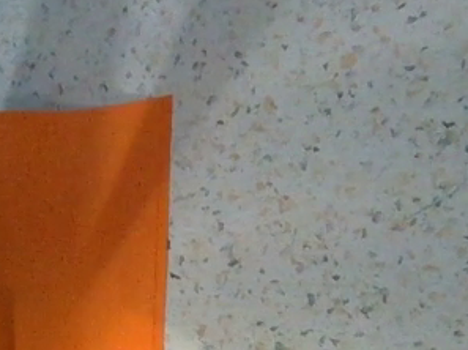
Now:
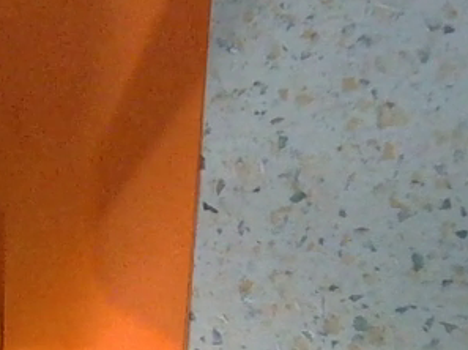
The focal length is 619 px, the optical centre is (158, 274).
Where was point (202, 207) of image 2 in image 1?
[170, 276]
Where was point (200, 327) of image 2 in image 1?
out of view
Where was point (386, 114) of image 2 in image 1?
[284, 203]
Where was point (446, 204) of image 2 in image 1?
[325, 259]
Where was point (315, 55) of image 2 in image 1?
[238, 169]
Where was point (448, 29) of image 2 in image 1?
[315, 149]
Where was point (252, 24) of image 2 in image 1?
[198, 151]
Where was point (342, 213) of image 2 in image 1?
[262, 271]
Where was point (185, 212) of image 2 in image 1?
[157, 280]
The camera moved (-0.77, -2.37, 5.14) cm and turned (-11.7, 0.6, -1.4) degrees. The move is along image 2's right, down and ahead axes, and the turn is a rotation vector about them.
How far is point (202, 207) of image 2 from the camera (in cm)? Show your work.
Same point in image 1: (170, 276)
Lens distortion: small
With the camera's turn undone = (170, 276) rotated by (11.7, -0.6, 1.4) degrees = (165, 148)
Disparity in y = 148 - 207 = -59 px
Pixels from centre = 148 - 274 = -126 px
Depth = (focal length * move down - pixels from centre * move ahead) / disparity = (619 * (-2.37) - (-126) * 5.14) / (-59) = (-1467.03 - (-647.64)) / (-59) = -819.39 / (-59) = 13.9 cm
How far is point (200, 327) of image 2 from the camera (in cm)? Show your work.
Same point in image 1: out of view, so can't triangulate
Depth by eye ~ 14.1 cm
